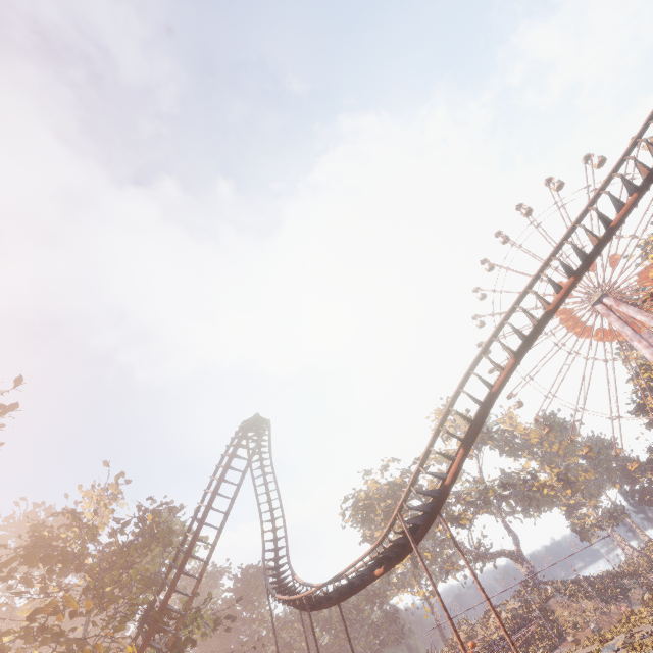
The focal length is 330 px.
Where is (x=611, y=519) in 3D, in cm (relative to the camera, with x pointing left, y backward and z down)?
(-5694, -6519, 3860)

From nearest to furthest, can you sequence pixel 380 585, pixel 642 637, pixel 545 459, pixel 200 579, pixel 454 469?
pixel 454 469
pixel 200 579
pixel 642 637
pixel 545 459
pixel 380 585

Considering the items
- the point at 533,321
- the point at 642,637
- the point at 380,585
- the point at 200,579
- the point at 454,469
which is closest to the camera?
the point at 454,469

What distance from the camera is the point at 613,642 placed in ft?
89.9

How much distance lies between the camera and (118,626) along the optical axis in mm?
18156

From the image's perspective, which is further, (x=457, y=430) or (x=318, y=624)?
(x=318, y=624)

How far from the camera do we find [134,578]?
19.9 m

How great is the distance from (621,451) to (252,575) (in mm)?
68686

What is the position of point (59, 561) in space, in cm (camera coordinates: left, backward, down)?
(1625, -1989, 1433)

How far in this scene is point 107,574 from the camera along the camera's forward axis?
19844 millimetres

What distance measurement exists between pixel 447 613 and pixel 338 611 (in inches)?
2861

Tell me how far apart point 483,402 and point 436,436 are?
2.55 metres

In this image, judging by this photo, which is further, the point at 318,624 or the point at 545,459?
the point at 318,624

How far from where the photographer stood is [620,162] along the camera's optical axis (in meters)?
14.5

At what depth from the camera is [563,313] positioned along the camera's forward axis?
165 feet

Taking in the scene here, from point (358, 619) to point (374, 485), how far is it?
44891 millimetres

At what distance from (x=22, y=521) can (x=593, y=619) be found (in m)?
82.0

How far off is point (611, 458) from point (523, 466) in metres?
22.8

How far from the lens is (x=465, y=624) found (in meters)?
49.0

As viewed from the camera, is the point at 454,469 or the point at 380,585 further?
the point at 380,585

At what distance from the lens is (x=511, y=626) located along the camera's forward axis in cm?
4072

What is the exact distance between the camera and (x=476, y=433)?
45.7 feet

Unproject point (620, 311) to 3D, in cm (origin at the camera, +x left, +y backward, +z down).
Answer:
(-3953, -4384, -199)
